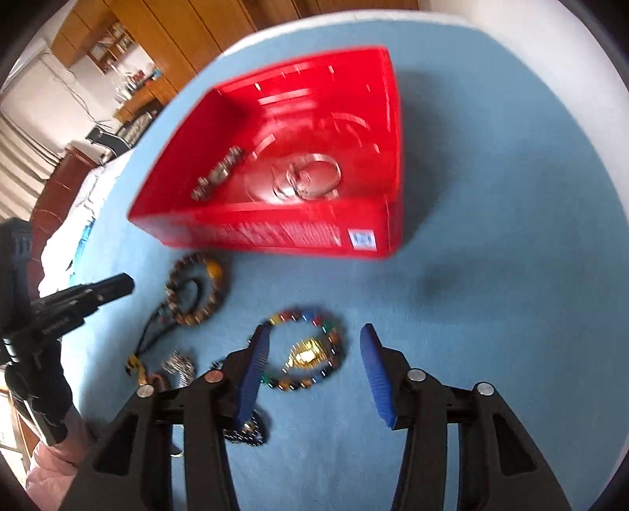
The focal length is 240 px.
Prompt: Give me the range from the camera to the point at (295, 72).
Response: 0.221 meters.

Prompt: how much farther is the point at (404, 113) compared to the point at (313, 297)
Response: 0.044 meters.

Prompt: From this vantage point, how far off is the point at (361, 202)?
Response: 0.109 meters.

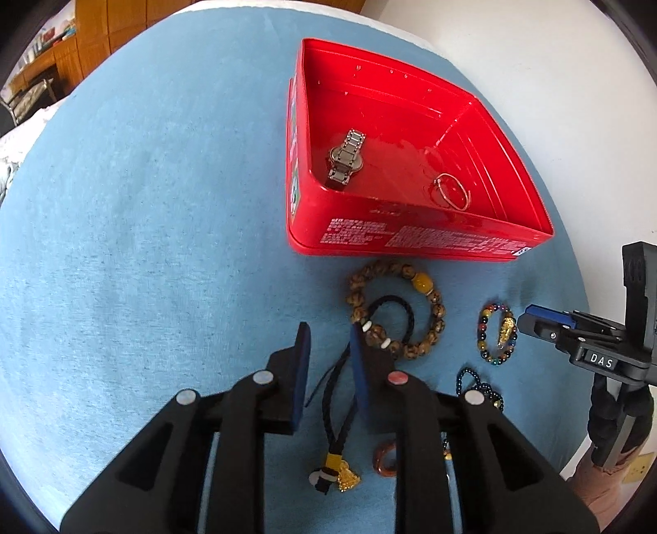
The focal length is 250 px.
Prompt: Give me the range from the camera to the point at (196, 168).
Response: 0.155 meters.

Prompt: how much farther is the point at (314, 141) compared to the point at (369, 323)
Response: 0.048 meters.

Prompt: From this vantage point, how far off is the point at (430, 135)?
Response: 0.264 meters.

